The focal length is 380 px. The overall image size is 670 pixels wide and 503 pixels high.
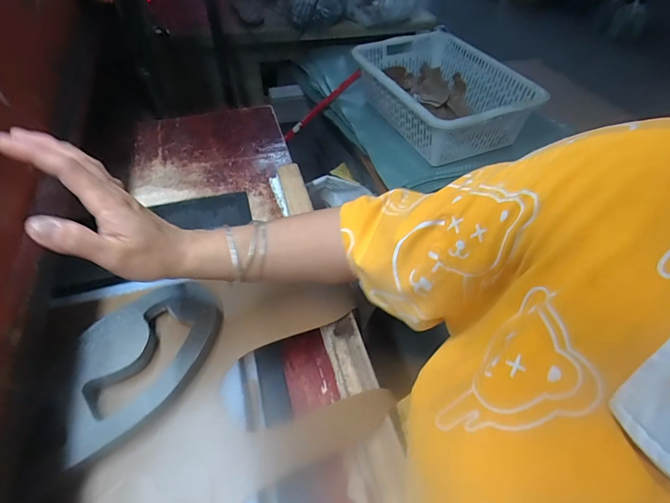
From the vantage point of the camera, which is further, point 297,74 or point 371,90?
point 297,74

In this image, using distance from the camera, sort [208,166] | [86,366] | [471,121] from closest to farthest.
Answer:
[86,366] → [208,166] → [471,121]

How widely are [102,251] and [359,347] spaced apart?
0.27 meters

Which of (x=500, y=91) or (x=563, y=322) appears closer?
(x=563, y=322)

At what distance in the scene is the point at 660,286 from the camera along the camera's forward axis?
0.16m

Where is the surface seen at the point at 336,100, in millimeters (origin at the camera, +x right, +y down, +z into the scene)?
(4, -537, 1363)

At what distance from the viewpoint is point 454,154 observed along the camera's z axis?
1.05m

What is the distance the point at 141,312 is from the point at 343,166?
1.12 metres

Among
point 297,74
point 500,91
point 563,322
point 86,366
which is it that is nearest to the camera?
point 563,322

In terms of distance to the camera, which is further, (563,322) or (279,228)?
(279,228)

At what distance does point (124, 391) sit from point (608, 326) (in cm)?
37.2

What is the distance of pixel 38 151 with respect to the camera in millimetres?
261

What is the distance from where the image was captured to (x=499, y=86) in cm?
114.3

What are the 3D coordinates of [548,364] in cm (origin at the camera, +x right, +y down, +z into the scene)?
(10.5, 5.6, 18.9)

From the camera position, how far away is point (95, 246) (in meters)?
0.27

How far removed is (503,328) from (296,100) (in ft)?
6.84

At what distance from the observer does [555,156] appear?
21.4cm

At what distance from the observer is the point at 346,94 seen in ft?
4.35

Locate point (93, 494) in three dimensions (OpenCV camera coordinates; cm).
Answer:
(-19.0, 19.1, 30.5)

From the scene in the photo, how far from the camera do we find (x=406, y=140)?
111.5 cm

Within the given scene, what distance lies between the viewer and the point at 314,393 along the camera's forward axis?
1.277ft

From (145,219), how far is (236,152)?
417mm

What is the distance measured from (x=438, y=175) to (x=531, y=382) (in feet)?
2.84
